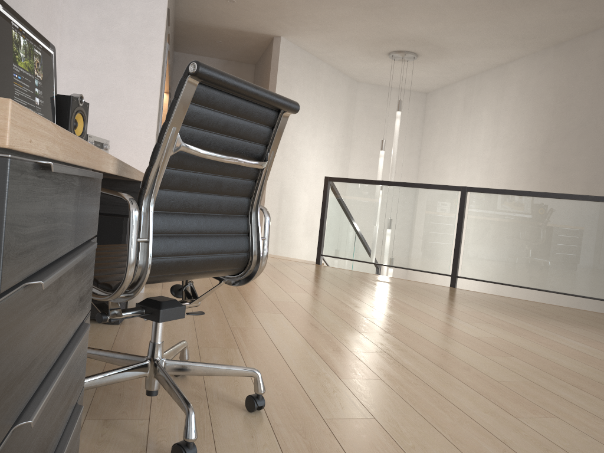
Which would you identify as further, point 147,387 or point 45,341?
point 147,387

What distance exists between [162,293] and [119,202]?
0.90 meters

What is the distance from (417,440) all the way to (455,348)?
1.25 m

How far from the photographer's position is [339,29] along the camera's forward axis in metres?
5.99

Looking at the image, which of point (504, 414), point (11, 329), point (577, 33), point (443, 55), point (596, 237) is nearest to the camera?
point (11, 329)

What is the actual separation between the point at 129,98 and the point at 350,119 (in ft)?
17.9

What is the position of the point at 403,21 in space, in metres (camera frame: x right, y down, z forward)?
(1.07, -2.17, 5.55)

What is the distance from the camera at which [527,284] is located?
15.9ft

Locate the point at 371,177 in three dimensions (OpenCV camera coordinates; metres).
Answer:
(1.15, -0.80, 8.58)

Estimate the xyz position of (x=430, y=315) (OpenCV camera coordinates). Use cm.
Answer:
(88, 61, 359)

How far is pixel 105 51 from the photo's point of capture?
324 centimetres

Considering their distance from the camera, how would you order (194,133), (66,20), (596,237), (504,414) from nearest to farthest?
(194,133) < (504,414) < (66,20) < (596,237)

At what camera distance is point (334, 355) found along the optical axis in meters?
2.41

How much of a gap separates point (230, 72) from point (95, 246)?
24.3 feet

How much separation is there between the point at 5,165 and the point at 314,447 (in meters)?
1.27

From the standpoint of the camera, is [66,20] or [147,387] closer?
[147,387]

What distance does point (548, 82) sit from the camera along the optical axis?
5844 millimetres

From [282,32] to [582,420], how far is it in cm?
550

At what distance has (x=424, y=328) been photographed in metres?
3.19

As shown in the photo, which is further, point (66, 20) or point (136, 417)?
point (66, 20)

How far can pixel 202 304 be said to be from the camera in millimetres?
3209

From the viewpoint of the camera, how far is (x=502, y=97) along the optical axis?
6652 mm

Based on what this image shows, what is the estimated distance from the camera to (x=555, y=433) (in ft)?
5.78
